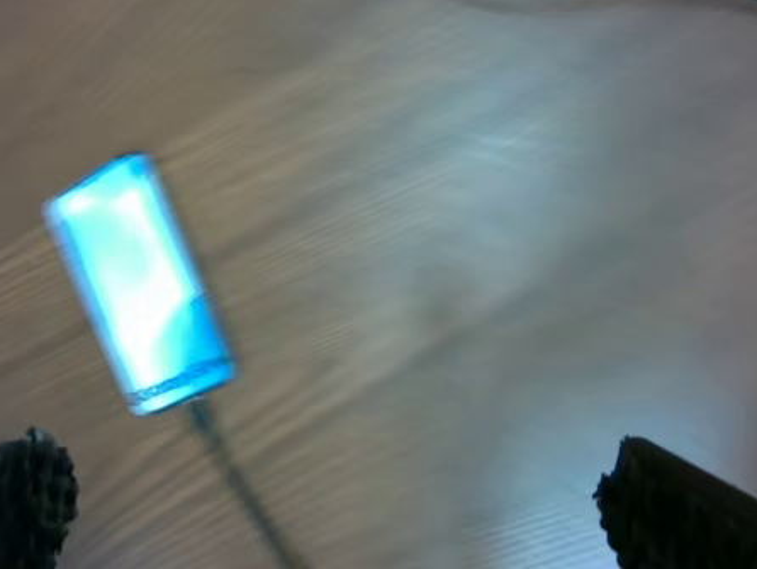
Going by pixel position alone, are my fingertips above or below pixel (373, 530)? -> above
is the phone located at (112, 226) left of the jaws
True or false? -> true
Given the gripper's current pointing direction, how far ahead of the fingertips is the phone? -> 26.3 cm
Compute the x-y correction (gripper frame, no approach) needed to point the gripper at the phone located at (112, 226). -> left: 15.6 cm; down: 5.8 cm
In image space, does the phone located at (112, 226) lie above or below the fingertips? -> above
